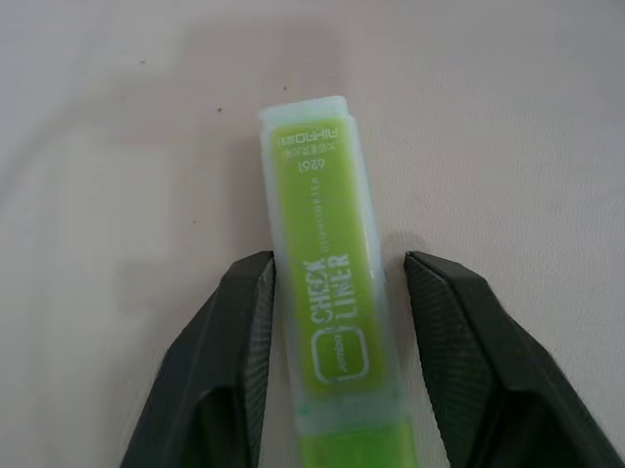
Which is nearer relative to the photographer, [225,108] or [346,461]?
[346,461]

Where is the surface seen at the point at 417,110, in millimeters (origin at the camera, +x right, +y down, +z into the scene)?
(29, -34, 112)

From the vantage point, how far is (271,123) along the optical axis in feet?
0.318

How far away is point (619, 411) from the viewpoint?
0.092 meters

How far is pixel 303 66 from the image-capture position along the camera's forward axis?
11.6 centimetres

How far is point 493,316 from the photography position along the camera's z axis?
6.9cm

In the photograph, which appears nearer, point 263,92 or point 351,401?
point 351,401

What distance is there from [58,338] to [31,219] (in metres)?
0.034

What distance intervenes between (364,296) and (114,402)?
2.54 inches

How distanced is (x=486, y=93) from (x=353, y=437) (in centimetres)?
9.5

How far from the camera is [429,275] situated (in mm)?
91

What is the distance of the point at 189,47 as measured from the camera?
118 mm

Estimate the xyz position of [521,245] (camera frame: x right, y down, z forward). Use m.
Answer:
(0.053, 0.003, 0.102)

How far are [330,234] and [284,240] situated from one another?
0.010 metres

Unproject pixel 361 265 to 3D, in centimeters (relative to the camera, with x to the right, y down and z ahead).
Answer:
(1.0, 0.7, 8.7)

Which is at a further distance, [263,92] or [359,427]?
[263,92]

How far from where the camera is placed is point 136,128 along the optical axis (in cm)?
11.3

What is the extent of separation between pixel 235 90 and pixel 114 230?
0.051m

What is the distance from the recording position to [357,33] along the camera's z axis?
117 mm

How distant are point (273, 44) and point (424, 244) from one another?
7.2cm

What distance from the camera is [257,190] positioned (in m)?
0.108
